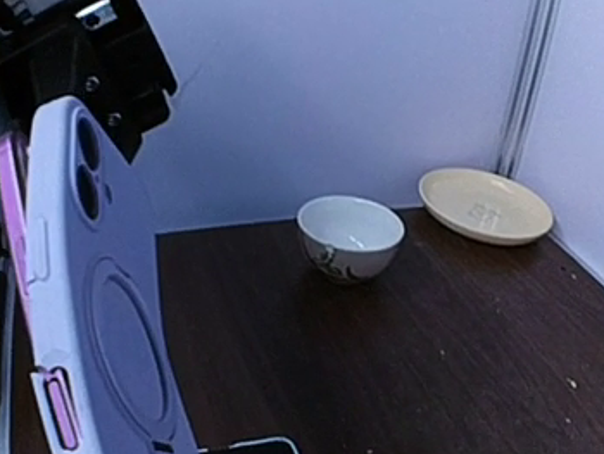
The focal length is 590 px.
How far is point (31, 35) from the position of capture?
20.9 cm

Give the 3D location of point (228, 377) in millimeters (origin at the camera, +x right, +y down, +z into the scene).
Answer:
(-66, 133, 509)

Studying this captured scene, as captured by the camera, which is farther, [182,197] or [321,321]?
[182,197]

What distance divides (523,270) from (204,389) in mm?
435

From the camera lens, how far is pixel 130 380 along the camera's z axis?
145 millimetres

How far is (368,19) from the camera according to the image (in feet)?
2.363

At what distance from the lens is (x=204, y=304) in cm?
59.4

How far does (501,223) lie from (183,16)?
503 millimetres

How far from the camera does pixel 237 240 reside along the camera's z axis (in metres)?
0.704

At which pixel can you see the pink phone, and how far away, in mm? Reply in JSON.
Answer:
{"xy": [16, 225], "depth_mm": 141}

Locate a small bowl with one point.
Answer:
(346, 235)

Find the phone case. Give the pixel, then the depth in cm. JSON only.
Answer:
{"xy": [113, 387], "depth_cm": 13.2}

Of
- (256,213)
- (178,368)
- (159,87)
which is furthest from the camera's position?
(256,213)

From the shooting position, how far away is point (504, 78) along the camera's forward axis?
33.17 inches

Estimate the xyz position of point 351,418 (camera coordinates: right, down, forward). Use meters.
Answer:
(0.042, 0.163, 0.481)

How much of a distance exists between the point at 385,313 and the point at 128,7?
1.493 feet

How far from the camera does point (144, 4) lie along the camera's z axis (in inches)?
24.19

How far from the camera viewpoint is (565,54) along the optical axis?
771 mm

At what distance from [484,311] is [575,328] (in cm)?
11.3

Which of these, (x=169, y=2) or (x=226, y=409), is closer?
(x=226, y=409)
